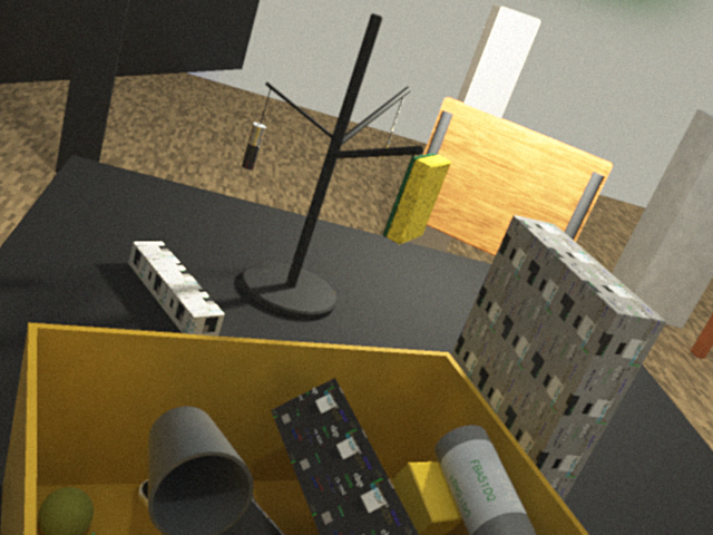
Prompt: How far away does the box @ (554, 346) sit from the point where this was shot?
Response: 716 millimetres

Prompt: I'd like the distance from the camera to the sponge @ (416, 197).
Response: 896 millimetres

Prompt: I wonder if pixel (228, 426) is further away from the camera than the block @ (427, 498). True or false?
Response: True

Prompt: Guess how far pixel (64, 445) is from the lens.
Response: 634 millimetres

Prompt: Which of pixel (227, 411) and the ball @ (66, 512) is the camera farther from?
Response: Pixel (227, 411)

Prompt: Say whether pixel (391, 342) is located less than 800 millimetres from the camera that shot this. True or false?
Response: False

